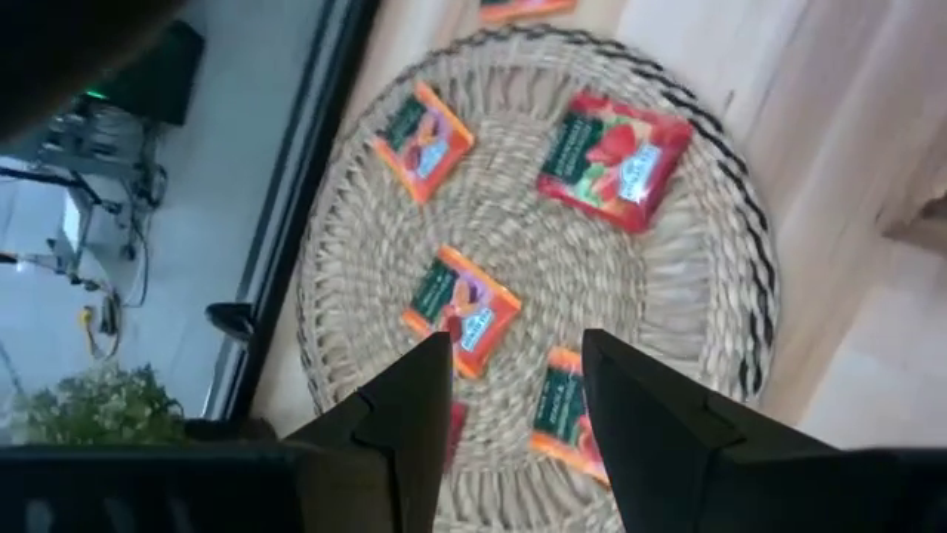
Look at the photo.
Give the lateral move that would center the gripper on the red strawberry sachet @ (619, 145). (Unit: inches)
=> 2.8 to the right
How far does the hand need to go straight ahead to be even with the red strawberry sachet @ (619, 145) (inches)? Leave out the unit.
=> 7.4
Given the gripper's current pointing direction, how far ahead of the fingertips is the orange tea sachet @ (465, 305) (inches)? Leave out the unit.
=> 8.0
